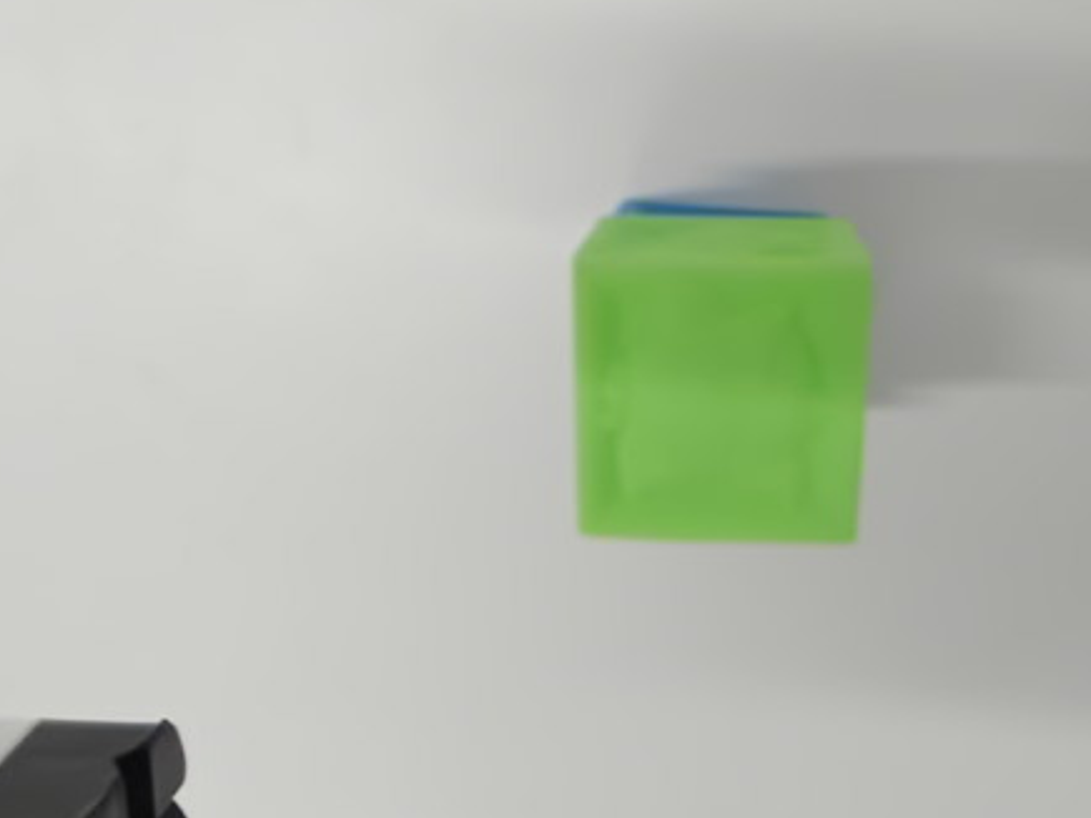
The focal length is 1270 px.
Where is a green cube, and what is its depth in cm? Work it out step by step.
Pixel: (723, 324)
Endpoints: (578, 374), (866, 380)
Apparent size = √((866 - 578)² + (380 - 374)²) = 288 px
Actual size ≈ 5.3 cm
Distance = focal length · actual size / apparent size = 1270 · 5.3 / 288 = 23.4 cm
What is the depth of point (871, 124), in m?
0.32
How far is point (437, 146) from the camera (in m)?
0.32
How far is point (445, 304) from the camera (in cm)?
33.2
